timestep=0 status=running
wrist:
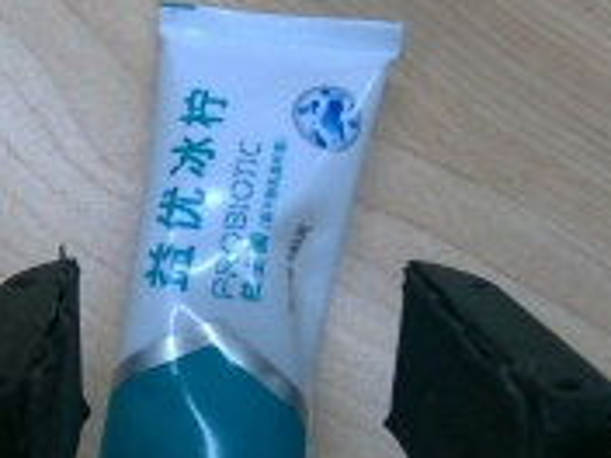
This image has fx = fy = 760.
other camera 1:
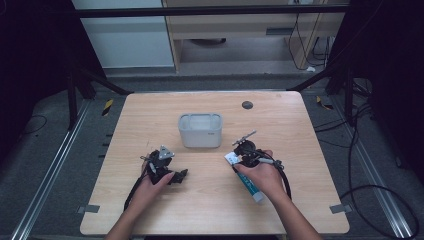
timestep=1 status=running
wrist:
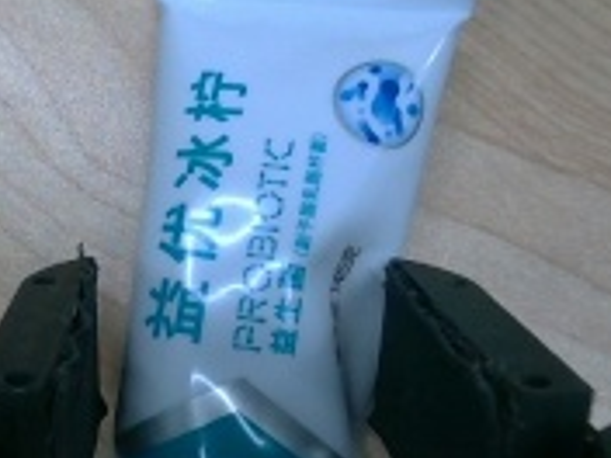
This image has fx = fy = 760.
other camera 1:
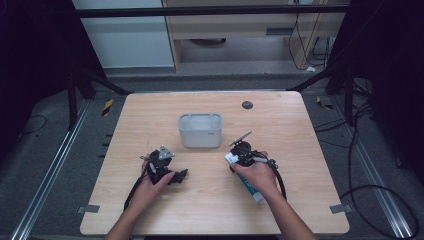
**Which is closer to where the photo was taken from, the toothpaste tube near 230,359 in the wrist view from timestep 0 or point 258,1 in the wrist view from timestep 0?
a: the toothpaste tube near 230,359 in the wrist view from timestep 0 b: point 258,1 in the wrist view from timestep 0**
a

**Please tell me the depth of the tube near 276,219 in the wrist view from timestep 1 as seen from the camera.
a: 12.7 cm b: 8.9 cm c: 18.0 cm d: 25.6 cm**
b

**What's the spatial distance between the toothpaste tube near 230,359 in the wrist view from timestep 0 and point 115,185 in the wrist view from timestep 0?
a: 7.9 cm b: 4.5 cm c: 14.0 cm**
b

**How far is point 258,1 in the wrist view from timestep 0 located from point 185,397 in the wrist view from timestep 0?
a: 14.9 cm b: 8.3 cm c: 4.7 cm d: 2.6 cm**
b

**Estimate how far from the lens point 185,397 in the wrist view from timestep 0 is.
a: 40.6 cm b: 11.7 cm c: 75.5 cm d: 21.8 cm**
b

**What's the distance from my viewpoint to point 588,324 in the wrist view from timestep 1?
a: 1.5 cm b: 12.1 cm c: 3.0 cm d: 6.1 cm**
b

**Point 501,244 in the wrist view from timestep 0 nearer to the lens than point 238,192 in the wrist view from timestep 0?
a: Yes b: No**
b

